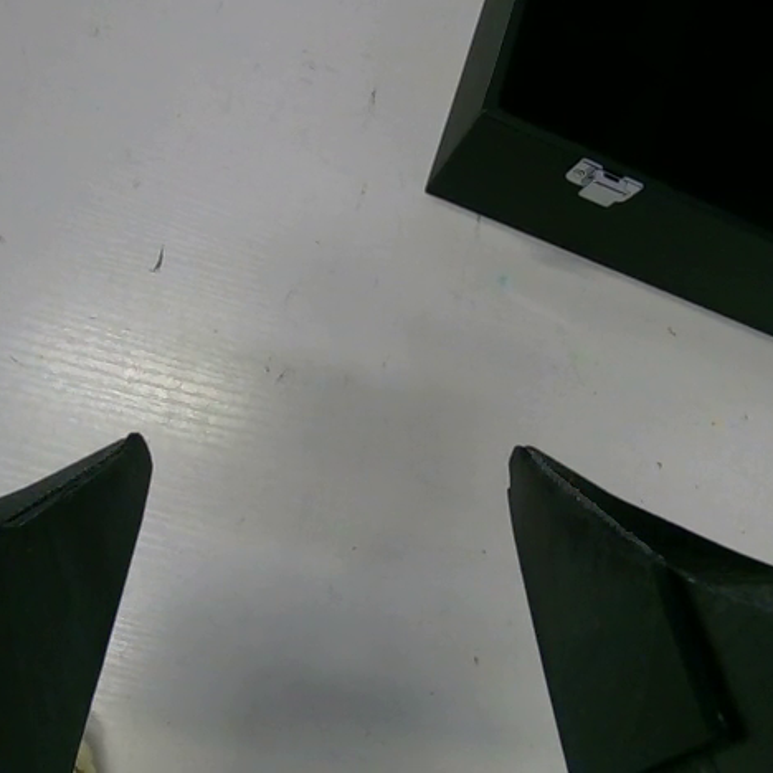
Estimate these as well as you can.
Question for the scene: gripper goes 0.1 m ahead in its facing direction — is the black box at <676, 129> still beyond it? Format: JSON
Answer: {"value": true}
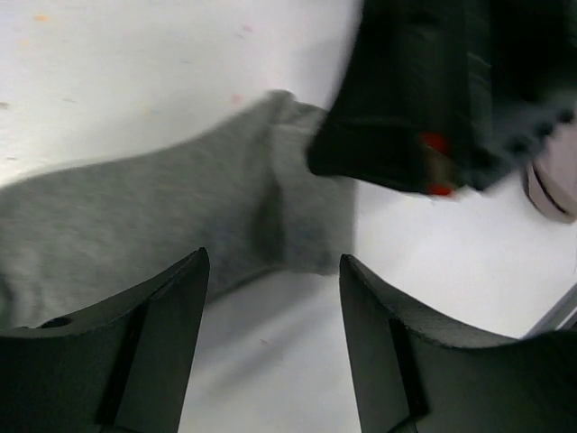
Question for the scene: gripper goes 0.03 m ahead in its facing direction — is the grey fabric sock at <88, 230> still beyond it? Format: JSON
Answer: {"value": false}
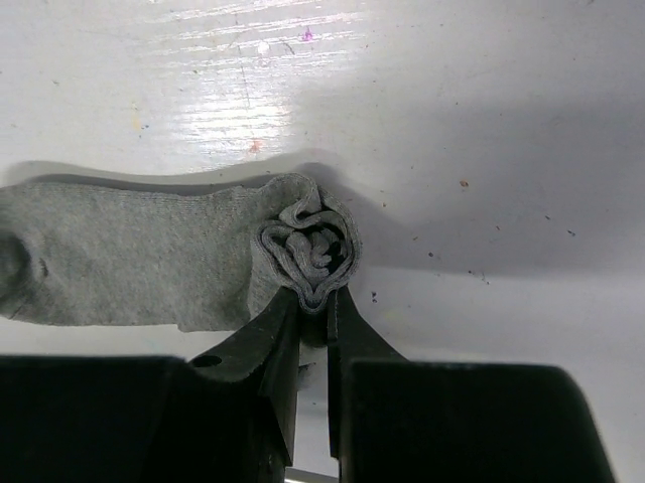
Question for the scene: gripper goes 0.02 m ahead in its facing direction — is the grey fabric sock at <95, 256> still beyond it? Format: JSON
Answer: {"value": true}
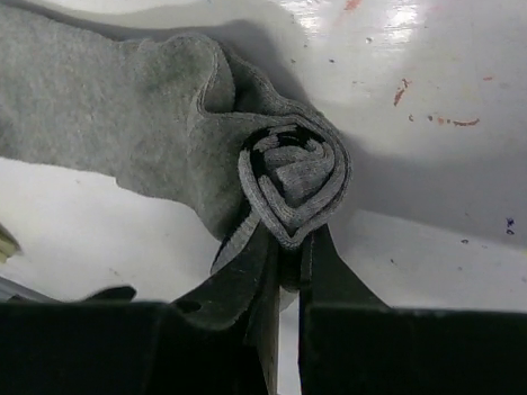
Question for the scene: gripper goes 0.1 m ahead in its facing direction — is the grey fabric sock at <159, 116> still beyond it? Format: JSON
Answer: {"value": false}
